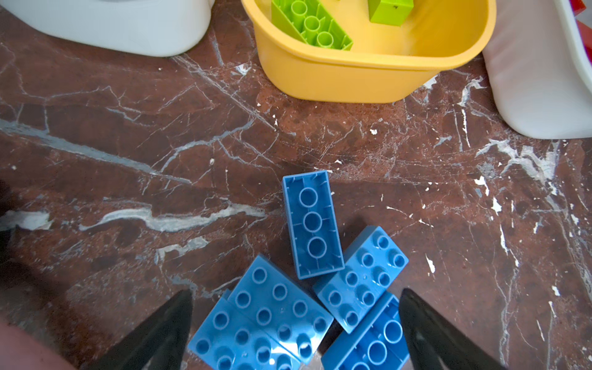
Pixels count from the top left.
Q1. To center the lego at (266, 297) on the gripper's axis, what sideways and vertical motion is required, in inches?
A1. Go 0.7 in to the left and 1.3 in down.

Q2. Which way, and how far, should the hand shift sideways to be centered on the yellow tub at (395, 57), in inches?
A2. 2.3 in to the right, more or less.

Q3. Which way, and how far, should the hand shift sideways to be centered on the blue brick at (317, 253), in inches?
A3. 0.7 in to the right, more or less.

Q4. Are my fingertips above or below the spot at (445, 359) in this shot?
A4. The fingertips appear above the spot at (445, 359) in the shot.

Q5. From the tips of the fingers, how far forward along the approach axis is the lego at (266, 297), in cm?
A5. Approx. 2.7 cm.

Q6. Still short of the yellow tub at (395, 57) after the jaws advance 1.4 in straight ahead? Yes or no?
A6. Yes.

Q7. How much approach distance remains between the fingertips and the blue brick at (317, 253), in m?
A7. Close to 0.045 m.

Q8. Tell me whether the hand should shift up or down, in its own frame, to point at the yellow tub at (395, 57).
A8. It's up.

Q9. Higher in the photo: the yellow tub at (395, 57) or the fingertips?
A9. The yellow tub at (395, 57) is higher in the photo.

